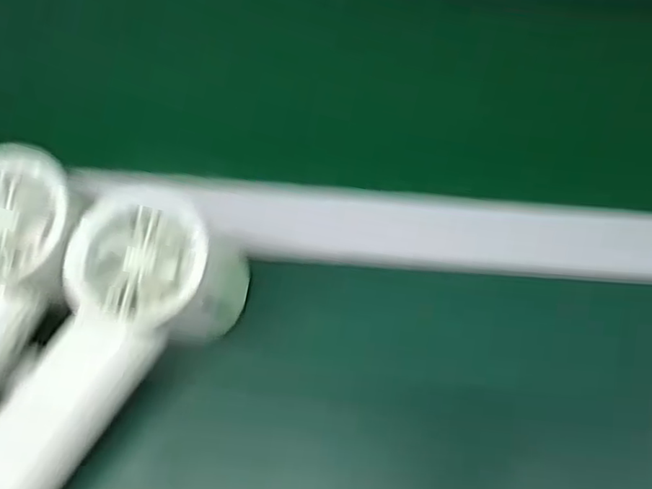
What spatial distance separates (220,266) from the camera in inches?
12.80

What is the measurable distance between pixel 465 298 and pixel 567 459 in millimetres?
218

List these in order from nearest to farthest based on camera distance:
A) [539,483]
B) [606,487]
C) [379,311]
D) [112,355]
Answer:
[112,355] < [606,487] < [539,483] < [379,311]

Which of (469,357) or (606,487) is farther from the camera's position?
(469,357)

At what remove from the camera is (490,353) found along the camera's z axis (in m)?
0.66

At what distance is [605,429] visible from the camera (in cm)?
53.4

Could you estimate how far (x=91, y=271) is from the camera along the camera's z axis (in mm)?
290

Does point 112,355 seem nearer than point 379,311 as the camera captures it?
Yes

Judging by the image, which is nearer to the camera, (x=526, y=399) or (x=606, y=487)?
(x=606, y=487)

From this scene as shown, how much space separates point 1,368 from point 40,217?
0.07m

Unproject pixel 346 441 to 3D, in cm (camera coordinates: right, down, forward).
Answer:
(3.1, 24.5, 71.2)

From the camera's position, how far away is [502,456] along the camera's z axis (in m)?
0.62

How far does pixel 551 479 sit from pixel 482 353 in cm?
16.2

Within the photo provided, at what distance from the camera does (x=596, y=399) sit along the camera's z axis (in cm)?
55.2

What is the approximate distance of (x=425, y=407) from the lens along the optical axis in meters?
0.68

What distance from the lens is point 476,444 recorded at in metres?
0.64

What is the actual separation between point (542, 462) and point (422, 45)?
1.465ft

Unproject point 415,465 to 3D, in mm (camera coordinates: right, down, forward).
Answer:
(111, 266, 670)

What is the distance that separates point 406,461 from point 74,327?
493mm

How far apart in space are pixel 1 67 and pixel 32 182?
1.390ft

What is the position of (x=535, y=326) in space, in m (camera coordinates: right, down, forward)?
(0.246, 0.096, 0.630)

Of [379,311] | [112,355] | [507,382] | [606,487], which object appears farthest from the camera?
[379,311]

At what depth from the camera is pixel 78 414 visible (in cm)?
28.5
